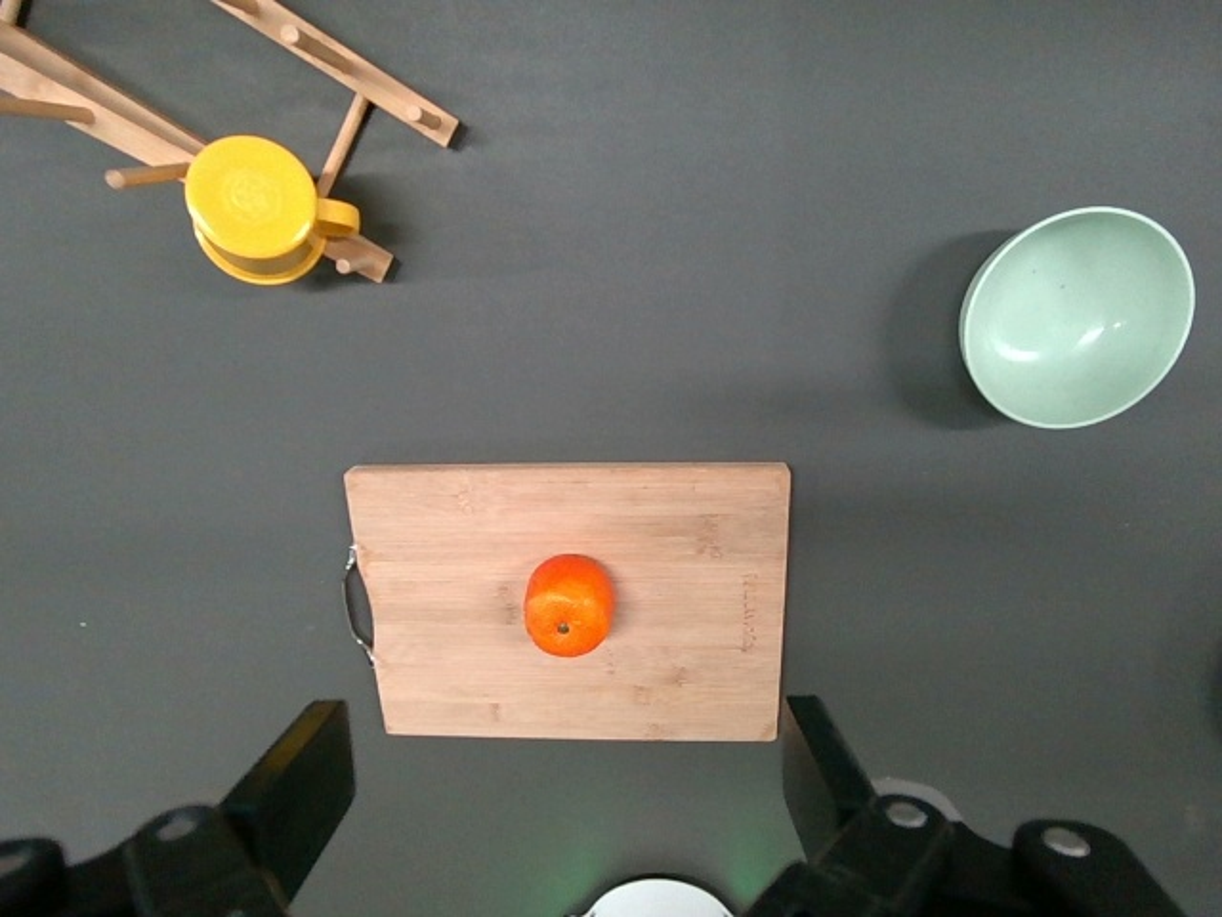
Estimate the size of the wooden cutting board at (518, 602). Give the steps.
Actual size ≈ 32.4 cm
Edges: (371, 602), (783, 602)
Size in pixels = 783 - 371 = 412 px
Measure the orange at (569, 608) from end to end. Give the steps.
Actual size ≈ 7.2 cm
Edges: (569, 554), (569, 656)
Size in pixels = 656 - 554 = 102 px
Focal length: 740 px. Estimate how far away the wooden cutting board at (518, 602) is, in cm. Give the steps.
Depth = focal length × actual size / size in pixels = 740 × 32.4 / 412 = 58.2 cm
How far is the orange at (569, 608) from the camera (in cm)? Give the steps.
Depth = focal length × actual size / size in pixels = 740 × 7.2 / 102 = 52.2 cm
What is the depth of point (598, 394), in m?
0.54
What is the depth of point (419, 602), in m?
0.59
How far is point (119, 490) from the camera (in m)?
0.58
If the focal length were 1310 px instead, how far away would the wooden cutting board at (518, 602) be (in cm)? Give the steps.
Depth = focal length × actual size / size in pixels = 1310 × 32.4 / 412 = 103.0 cm
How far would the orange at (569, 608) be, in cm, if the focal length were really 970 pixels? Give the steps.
Depth = focal length × actual size / size in pixels = 970 × 7.2 / 102 = 68.5 cm
